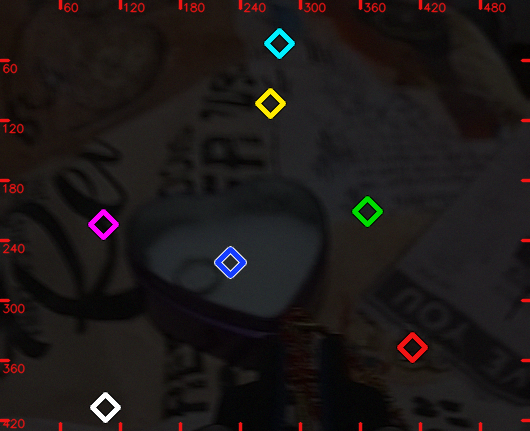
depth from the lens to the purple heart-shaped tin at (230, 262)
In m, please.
Roughly 0.214 meters from the viewpoint.
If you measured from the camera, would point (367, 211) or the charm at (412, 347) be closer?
The charm at (412, 347) is nearer.
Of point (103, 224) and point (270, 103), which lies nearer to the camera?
point (103, 224)
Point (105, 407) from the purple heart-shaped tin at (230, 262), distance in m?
They're about 0.092 meters apart.
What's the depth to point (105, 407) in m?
The depth is 0.187 meters.
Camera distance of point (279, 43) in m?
I'd say 0.463 meters.
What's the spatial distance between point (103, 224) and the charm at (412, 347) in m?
Just about 0.204 meters.
